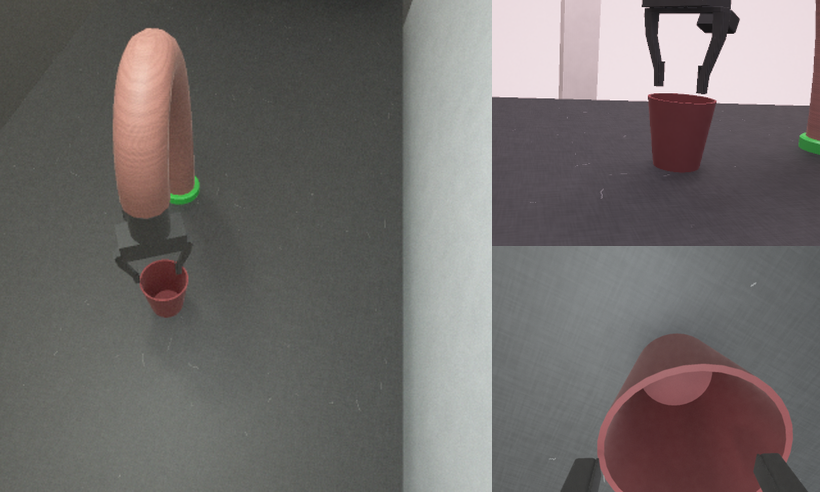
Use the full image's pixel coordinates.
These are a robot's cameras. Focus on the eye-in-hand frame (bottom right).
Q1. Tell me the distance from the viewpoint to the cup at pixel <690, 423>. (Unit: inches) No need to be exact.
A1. 7 in

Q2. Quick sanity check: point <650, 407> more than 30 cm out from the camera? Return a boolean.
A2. false

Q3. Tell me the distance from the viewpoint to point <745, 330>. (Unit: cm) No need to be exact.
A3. 18 cm

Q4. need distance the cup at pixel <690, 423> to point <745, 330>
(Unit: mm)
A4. 78 mm

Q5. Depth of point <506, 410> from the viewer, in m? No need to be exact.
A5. 0.20 m

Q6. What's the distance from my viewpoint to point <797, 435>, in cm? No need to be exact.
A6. 22 cm

